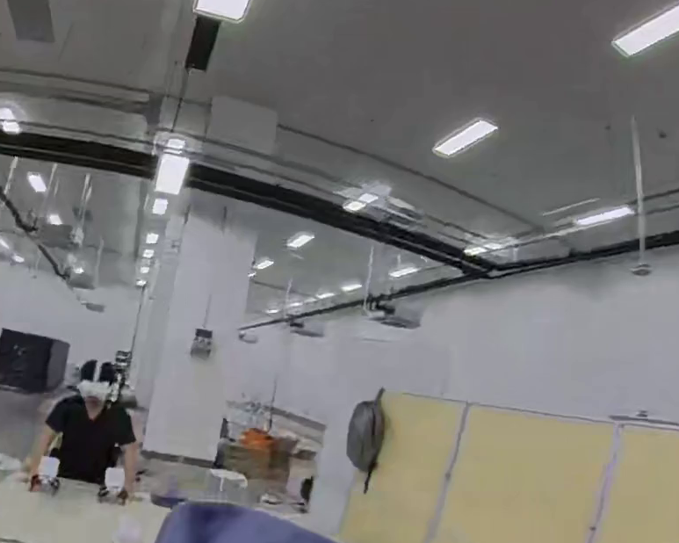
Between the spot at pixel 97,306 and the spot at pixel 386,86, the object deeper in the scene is the spot at pixel 97,306.
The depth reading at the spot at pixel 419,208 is 8.93m.
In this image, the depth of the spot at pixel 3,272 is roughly 7.06m.
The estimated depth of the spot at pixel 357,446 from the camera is 3.24m.
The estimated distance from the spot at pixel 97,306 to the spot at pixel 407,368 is 5.94m.
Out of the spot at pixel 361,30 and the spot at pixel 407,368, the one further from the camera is the spot at pixel 361,30.
